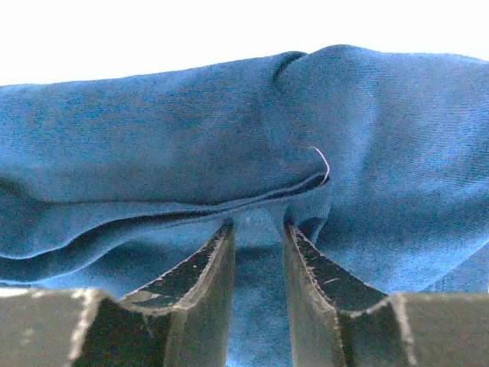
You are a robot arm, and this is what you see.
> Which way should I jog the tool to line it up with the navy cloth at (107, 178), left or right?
left
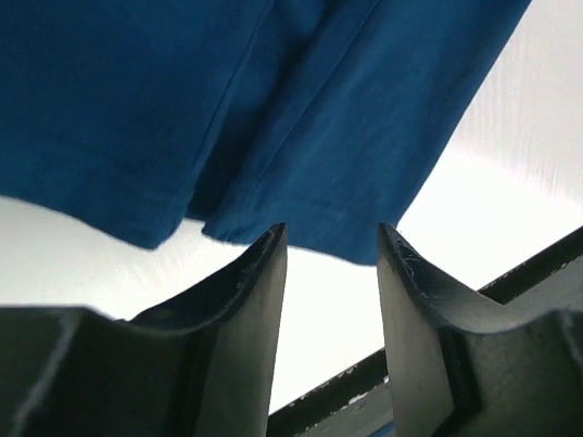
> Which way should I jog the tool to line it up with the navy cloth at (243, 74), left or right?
left
